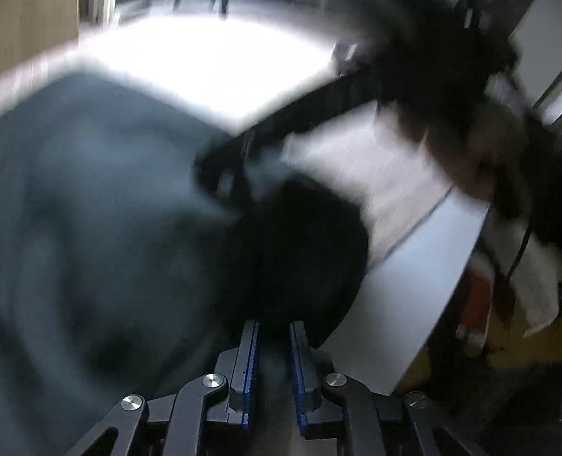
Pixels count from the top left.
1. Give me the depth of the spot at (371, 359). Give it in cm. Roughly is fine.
Approximately 14 centimetres
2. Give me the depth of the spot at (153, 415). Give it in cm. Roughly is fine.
Approximately 6 centimetres
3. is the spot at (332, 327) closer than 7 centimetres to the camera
No
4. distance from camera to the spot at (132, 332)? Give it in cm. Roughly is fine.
Approximately 10 centimetres
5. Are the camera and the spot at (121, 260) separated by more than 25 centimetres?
No
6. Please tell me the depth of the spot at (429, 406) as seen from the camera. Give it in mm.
Approximately 60 millimetres
